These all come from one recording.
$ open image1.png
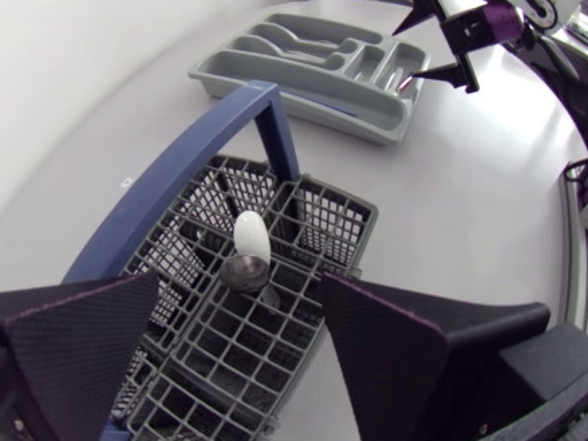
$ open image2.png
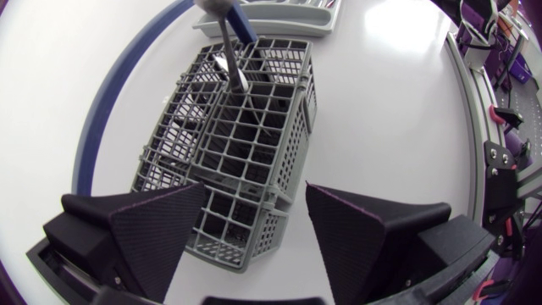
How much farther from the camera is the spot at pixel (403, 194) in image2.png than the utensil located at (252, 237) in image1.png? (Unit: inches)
1.3
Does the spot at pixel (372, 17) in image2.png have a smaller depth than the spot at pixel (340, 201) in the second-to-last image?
No
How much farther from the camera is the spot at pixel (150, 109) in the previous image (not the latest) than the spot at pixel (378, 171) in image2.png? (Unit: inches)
11.2
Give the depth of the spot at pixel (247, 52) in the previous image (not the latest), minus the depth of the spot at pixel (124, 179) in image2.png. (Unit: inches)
4.5
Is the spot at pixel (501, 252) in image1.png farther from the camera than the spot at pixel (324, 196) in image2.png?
Yes
